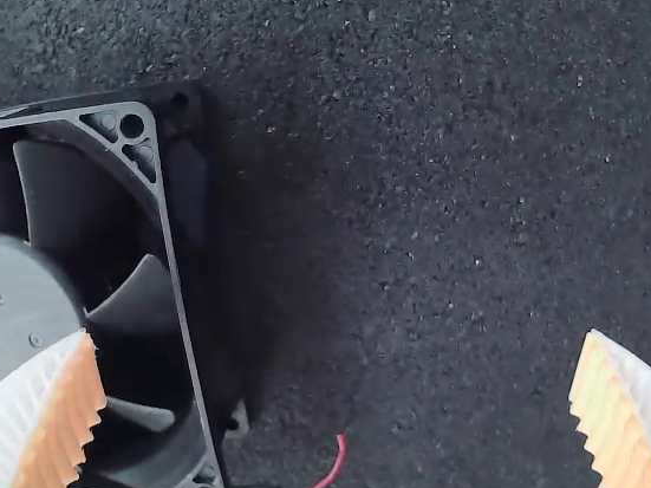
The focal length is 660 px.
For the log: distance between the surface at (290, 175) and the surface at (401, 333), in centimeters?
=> 4.6 centimeters
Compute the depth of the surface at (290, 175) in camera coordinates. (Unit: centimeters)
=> 14.3 centimeters
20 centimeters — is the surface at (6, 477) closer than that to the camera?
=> yep
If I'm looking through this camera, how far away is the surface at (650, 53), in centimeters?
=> 12.5 centimeters
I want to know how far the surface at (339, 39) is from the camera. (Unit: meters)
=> 0.132 meters
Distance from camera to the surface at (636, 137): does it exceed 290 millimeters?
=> nope
